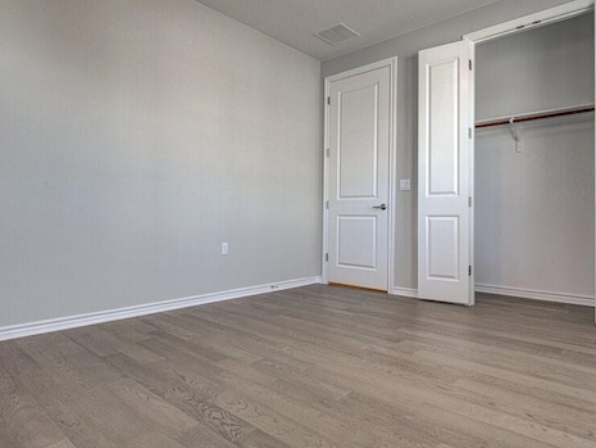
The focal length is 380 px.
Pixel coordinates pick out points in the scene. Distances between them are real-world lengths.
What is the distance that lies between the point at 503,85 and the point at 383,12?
1591mm

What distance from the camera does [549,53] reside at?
392cm

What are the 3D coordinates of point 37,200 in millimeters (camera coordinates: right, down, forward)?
(-1751, -157, 2546)

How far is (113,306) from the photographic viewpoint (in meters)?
2.95

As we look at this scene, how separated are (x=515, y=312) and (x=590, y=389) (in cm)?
163

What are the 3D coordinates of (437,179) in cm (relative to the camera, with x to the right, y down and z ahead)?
(137, -44, 380)

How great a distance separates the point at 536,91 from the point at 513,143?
1.78 ft

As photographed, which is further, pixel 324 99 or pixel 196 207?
pixel 324 99

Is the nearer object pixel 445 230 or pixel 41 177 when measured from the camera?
pixel 41 177

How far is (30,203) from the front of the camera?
2.51 meters

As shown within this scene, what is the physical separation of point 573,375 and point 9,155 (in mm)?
3483

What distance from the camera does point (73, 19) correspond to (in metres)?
2.68

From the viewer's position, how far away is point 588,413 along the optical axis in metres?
1.59

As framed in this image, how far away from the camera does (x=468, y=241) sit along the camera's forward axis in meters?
3.62

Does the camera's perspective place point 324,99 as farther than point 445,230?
Yes

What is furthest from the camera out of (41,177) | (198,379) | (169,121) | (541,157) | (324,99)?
(324,99)

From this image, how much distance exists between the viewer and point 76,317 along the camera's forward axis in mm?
2734

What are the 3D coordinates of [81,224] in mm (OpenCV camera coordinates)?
(-1574, -2, 2759)

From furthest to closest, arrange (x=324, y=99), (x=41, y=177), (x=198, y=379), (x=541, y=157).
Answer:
(x=324, y=99) → (x=541, y=157) → (x=41, y=177) → (x=198, y=379)

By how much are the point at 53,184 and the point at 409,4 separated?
11.1ft

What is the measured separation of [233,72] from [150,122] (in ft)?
3.64

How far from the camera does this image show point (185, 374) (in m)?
1.93

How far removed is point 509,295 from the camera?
4.14 meters
